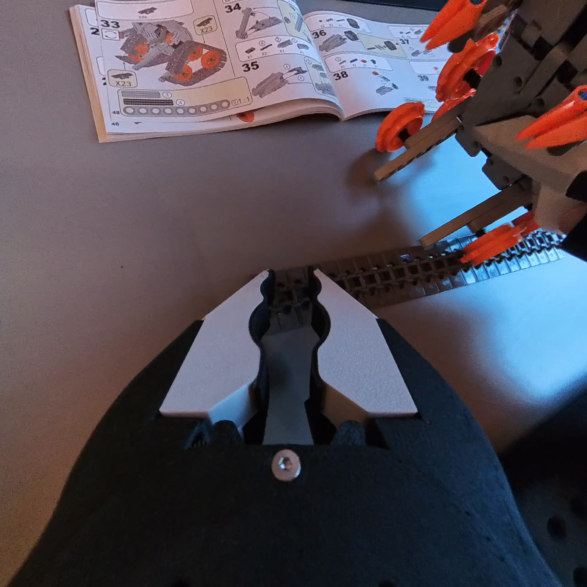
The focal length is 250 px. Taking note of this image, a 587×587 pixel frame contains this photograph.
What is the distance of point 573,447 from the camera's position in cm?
14.9

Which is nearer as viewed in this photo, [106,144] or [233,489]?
[233,489]

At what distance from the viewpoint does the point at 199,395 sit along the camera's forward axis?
0.068 meters

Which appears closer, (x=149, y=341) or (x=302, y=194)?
(x=149, y=341)

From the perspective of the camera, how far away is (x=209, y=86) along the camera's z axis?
186mm

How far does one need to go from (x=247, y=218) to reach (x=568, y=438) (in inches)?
9.73

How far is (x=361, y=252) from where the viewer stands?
0.179 m

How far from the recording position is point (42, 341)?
12.4 cm

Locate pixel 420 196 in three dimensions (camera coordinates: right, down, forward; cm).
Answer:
(10.7, -8.2, 20.7)

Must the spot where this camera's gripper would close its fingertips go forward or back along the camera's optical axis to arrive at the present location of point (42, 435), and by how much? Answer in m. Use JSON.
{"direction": "back", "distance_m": 0.039}

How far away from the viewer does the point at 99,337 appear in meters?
0.130

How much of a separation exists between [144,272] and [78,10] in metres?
0.215

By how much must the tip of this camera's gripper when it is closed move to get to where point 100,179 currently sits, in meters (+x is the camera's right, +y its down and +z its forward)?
(-0.120, -0.057, 0.001)

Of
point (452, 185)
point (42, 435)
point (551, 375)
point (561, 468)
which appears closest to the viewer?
point (42, 435)

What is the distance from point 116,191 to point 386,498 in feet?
0.643

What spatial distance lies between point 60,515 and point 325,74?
284mm

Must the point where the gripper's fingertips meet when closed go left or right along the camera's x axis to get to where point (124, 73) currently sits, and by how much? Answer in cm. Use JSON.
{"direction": "left", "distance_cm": 12.1}

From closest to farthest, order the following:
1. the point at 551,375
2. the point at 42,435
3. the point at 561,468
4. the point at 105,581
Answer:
the point at 105,581
the point at 42,435
the point at 561,468
the point at 551,375

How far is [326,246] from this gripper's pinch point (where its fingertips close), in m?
0.038

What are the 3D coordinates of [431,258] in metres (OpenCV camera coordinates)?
(0.103, -0.026, 0.183)

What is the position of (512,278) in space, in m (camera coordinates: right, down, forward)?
(0.180, -0.012, 0.202)

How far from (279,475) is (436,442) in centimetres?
3.7

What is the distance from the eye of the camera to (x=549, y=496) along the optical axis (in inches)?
5.28

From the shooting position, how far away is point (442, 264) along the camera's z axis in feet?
0.605

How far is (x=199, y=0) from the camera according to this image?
20.0cm

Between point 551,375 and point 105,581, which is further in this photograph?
point 551,375

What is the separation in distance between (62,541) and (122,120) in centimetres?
21.3
